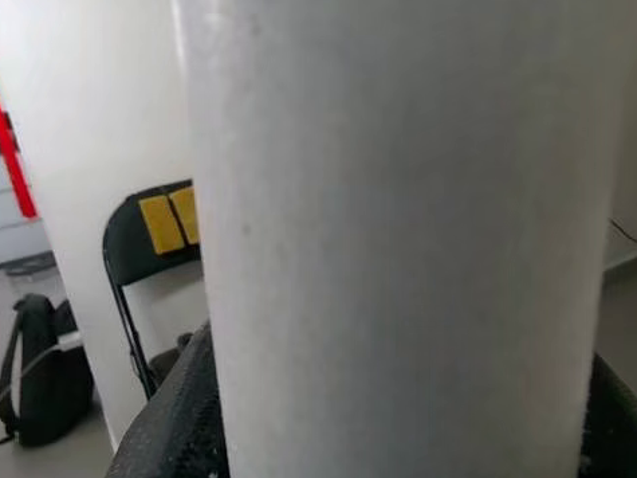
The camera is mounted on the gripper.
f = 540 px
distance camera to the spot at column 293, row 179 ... 54mm
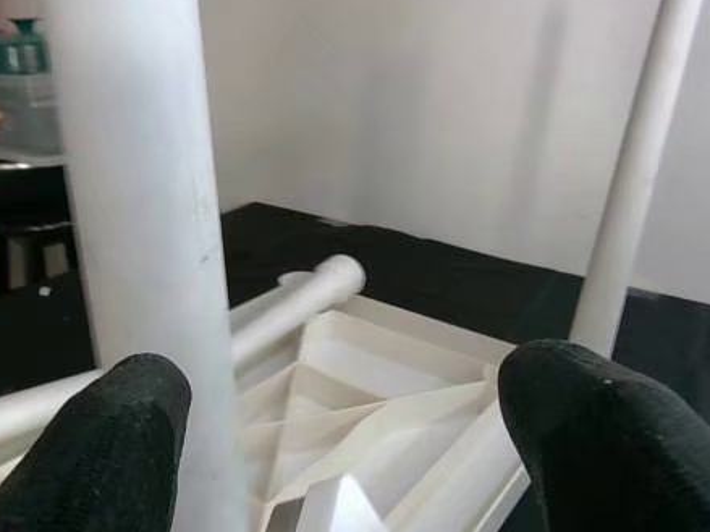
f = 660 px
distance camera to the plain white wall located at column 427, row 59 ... 834mm
